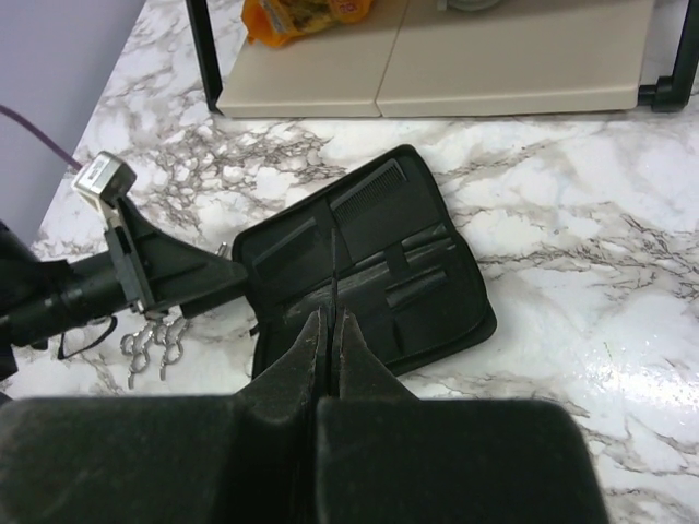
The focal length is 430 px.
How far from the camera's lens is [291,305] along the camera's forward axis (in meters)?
0.427

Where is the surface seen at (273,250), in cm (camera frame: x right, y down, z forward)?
(-8.2, -1.4, 44.7)

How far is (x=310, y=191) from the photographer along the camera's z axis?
474 millimetres

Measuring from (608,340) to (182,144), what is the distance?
0.561m

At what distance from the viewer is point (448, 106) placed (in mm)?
405

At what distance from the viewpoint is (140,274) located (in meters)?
0.338

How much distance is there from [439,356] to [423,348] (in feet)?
0.046

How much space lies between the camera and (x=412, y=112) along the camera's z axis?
1.413 ft

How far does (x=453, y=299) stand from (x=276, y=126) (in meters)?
0.324

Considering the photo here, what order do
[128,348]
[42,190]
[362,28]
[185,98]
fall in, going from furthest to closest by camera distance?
1. [42,190]
2. [185,98]
3. [128,348]
4. [362,28]

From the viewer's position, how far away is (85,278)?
365 mm

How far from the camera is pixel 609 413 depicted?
0.296 metres

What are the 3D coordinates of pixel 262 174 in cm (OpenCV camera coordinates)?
(-10.8, -10.8, 51.4)

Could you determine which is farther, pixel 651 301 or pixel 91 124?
pixel 91 124

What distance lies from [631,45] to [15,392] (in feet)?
2.677

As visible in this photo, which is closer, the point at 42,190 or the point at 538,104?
the point at 538,104

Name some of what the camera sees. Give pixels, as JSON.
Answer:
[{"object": "narrower black comb", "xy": [333, 268]}]

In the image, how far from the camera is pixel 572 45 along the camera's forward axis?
0.361 meters
